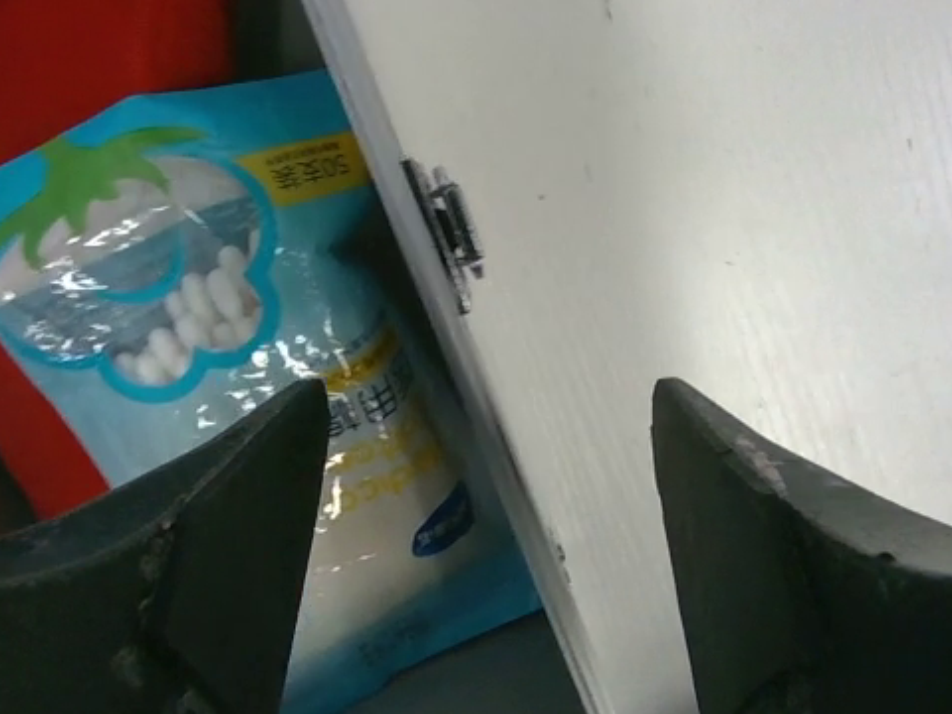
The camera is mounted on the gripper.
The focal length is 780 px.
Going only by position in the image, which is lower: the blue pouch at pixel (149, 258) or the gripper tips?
the gripper tips
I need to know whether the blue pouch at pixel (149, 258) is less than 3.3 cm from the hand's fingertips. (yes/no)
no
